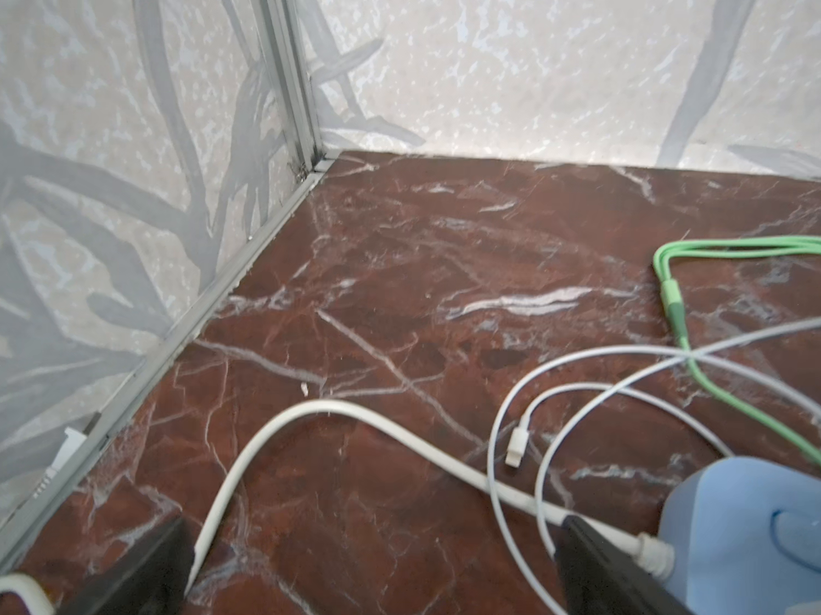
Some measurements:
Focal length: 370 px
need to line up on the blue socket at x=762, y=541, how much each way
Roughly is fine. Use a full sentence. Aiming the tool tip at the blue socket at x=762, y=541 without moving forward requires 14 centimeters to the right and 3 centimeters down.
Would the blue socket at x=762, y=541 remain out ahead of the end effector after it moves 0.85 centimeters forward? Yes or no? yes
